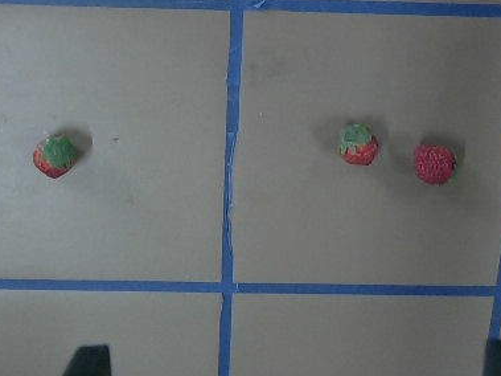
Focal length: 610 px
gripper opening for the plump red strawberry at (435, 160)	0.030 m
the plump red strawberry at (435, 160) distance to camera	0.476 m
